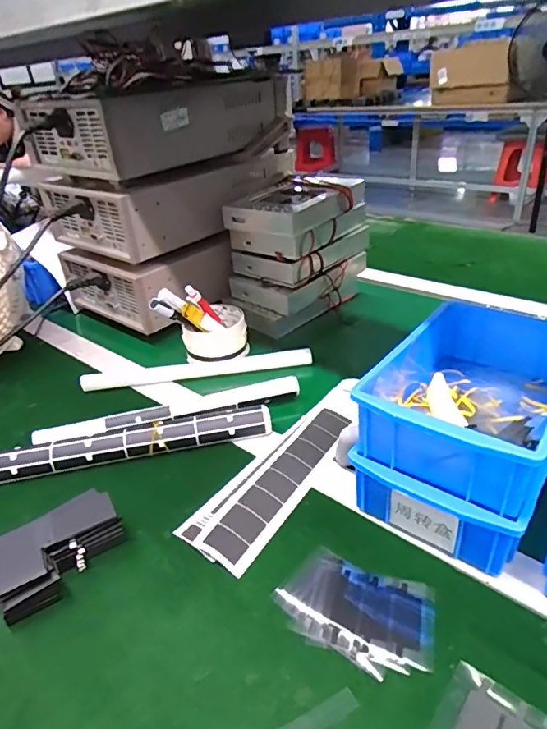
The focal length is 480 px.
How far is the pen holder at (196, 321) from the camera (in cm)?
64.4
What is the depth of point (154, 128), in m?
0.676
